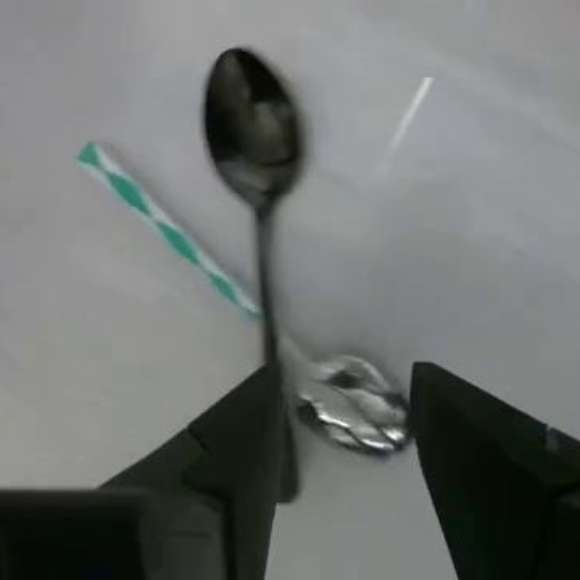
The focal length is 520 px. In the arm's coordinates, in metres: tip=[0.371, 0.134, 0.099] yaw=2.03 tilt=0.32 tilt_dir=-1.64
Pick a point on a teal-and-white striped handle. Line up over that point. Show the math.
Teal-and-white striped handle: pixel (166, 227)
Where the gripper would land: (391, 292)
Gap right in the picture ≈ -0.093 m
Gap up in the picture ≈ 0.022 m
Picture right, in the arm's axes = (cos(yaw), sin(yaw)) = (cos(2.03), sin(2.03)) = (-0.443, 0.896)
Picture up, in the arm's axes = (-sin(yaw), cos(yaw)) = (-0.896, -0.443)
Move = gap right × picture right + gap up × picture up = -0.093 × (-0.443, 0.896) + 0.022 × (-0.896, -0.443) = (0.021, -0.093) m
New position = tip + move = (0.371, 0.134) + (0.021, -0.093) = (0.392, 0.041) m
Length of the move = √(0.021² + (-0.093)²) = 0.095 m
Lined up already (within 0.02 m)? 0.095 ≥ 0.02, so no
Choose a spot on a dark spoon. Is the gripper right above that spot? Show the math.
Dark spoon: pixel (248, 103)
Where the gripper would land: (391, 292)
Gap right in the picture ≈ -0.052 m
Gap up in the picture ≈ 0.068 m
Picture right, in the arm's axes = (cos(yaw), sin(yaw)) = (cos(2.03), sin(2.03)) = (-0.443, 0.896)
Picture up, in the arm's axes = (-sin(yaw), cos(yaw)) = (-0.896, -0.443)
Move = gap right × picture right + gap up × picture up = -0.052 × (-0.443, 0.896) + 0.068 × (-0.896, -0.443) = (-0.038, -0.077) m
New position = tip + move = (0.371, 0.134) + (-0.038, -0.077) = (0.333, 0.057) m
Length of the move = √((-0.038)² + (-0.077)²) = 0.086 m
Lined up (within 0.02 m)? 0.086 ≥ 0.02, so no
